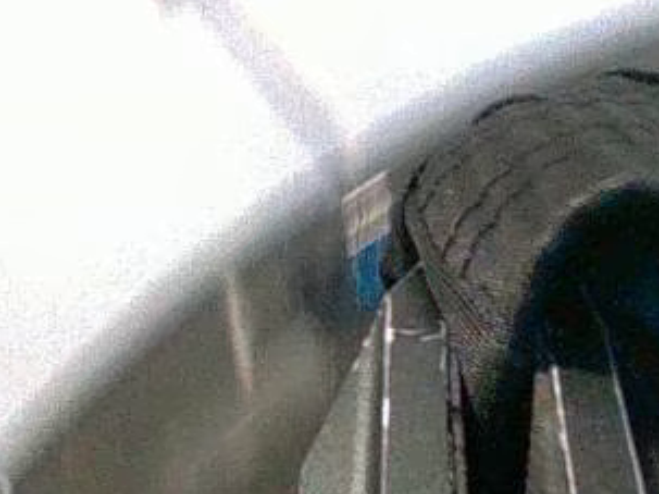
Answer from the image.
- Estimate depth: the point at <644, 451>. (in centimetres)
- about 7.4 centimetres
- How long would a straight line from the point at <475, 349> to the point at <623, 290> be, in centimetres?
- about 1.8 centimetres
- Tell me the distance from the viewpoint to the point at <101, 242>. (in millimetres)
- about 541 millimetres
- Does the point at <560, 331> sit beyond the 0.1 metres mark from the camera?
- no
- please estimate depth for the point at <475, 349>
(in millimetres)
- about 81 millimetres
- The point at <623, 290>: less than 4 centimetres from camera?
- no
